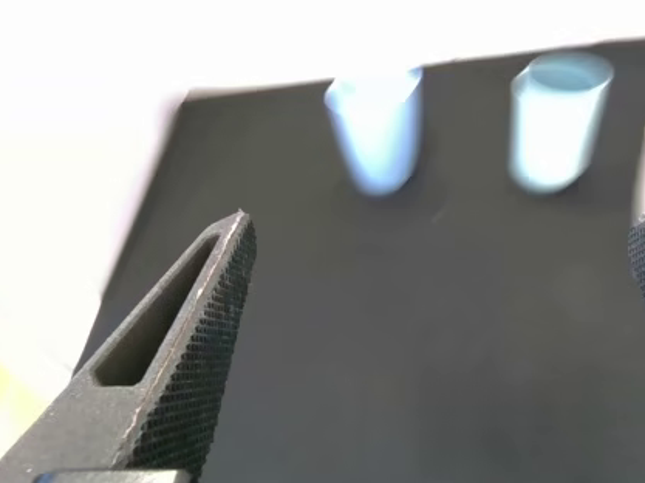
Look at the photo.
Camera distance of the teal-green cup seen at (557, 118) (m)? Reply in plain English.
The distance between the lens and the teal-green cup seen at (557, 118) is 0.415 m.
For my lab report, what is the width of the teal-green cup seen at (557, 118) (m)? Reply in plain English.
From the image, the width of the teal-green cup seen at (557, 118) is estimated at 0.079 m.
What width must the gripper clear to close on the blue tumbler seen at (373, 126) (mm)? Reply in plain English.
The width of the blue tumbler seen at (373, 126) is 84 mm.
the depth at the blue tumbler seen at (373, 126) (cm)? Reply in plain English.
The blue tumbler seen at (373, 126) sits 45.0 cm from the camera.
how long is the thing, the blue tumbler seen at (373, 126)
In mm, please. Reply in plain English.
Physically, the blue tumbler seen at (373, 126) is about 120 mm in length.
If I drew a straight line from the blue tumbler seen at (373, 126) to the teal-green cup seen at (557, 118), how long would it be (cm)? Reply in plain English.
The teal-green cup seen at (557, 118) lies at a distance from the blue tumbler seen at (373, 126) of about 15.9 cm.
